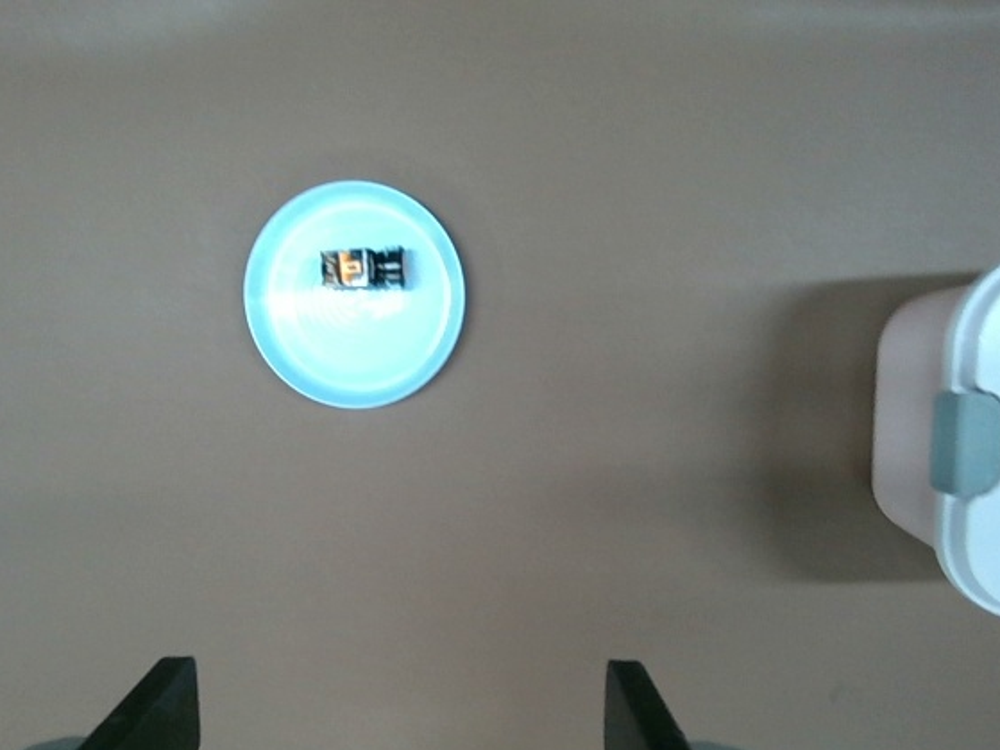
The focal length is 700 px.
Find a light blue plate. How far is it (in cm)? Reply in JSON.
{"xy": [346, 348], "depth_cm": 59.5}
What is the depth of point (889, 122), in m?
0.542
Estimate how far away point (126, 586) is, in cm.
65.1
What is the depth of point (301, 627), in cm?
64.4
